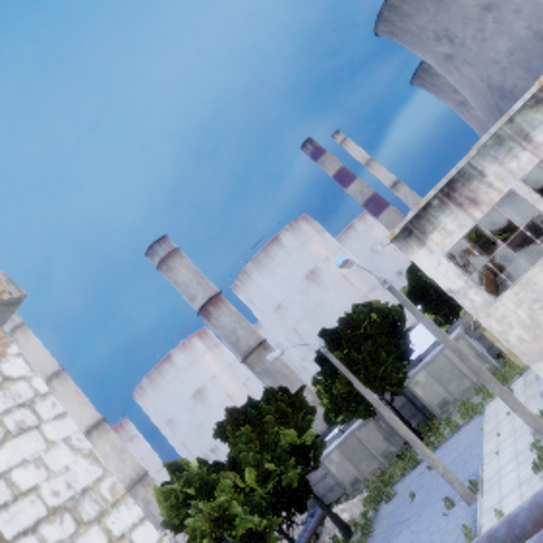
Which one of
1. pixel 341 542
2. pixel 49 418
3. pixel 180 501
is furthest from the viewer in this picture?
pixel 341 542

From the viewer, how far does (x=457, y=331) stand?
154 ft

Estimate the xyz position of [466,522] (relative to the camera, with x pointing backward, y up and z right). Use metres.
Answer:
(-28.35, -10.03, 7.64)

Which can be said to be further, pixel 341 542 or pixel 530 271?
pixel 341 542

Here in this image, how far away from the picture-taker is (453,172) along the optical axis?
25686 millimetres

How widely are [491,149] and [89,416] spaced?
45278 millimetres

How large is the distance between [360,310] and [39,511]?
161 ft

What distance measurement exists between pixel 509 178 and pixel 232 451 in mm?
24399

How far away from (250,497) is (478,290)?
1622 centimetres

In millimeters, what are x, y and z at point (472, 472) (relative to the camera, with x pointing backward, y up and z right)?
(-32931, -9345, 9252)

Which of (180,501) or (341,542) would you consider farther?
(341,542)

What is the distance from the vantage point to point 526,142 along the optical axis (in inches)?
991

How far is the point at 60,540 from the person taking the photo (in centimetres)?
512

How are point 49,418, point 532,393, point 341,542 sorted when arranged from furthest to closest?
point 341,542 > point 532,393 > point 49,418

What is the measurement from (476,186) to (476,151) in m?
1.43

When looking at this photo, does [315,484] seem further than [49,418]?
Yes

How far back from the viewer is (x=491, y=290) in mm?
35348

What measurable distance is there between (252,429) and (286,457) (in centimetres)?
519

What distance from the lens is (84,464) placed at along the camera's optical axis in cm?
586

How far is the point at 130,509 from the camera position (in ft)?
19.4

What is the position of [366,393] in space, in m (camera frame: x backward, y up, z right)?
(-30.41, -5.39, 4.06)

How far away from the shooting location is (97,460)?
237 inches

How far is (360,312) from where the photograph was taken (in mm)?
53454
